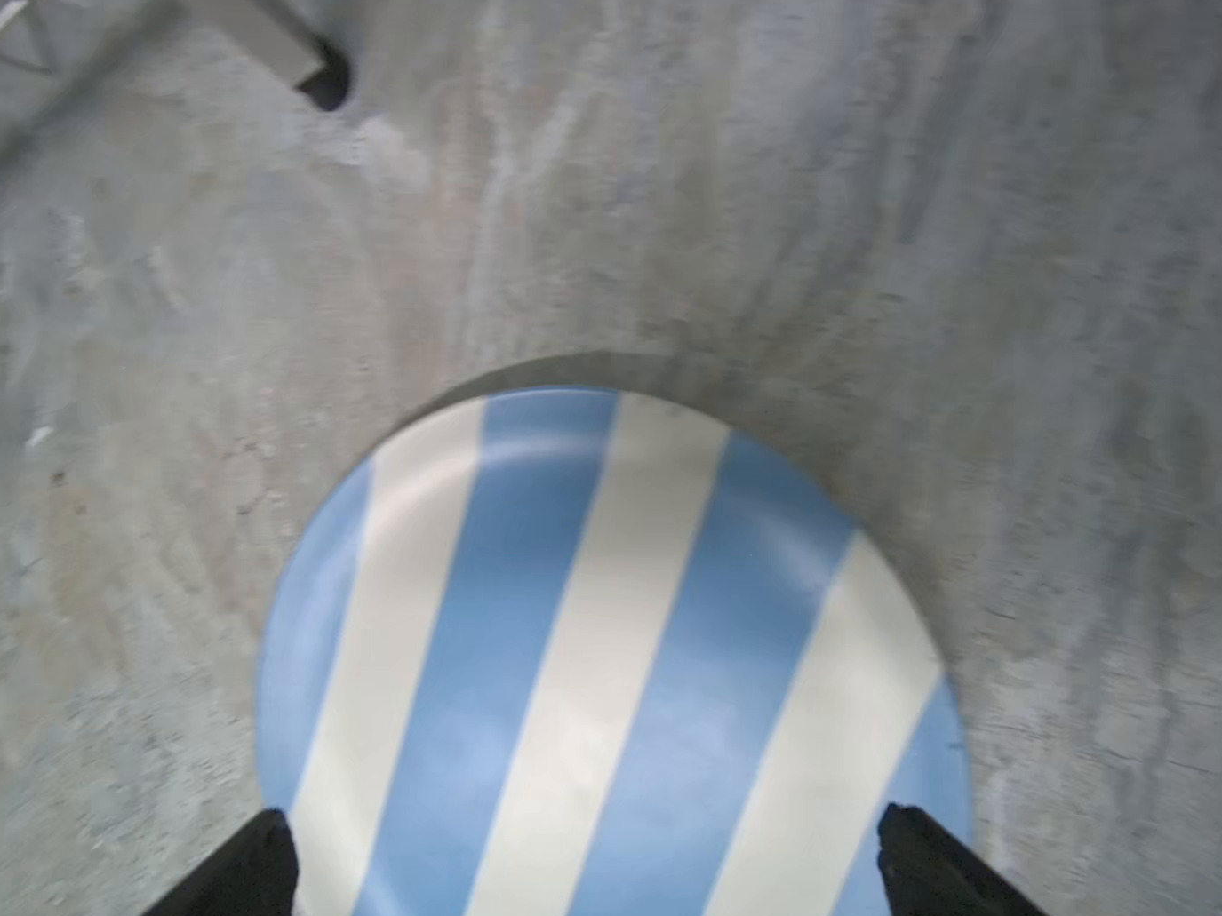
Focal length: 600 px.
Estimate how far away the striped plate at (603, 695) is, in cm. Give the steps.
True span ≈ 21.1 cm
Opposite edges: (258, 714), (956, 714)
Span in pixels = 956 - 258 = 698 px
Depth = focal length · true span / span in pixels = 600 · 21.1 / 698 = 18.1 cm
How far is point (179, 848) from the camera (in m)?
0.219
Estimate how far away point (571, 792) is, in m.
0.177
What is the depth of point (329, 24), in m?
0.175
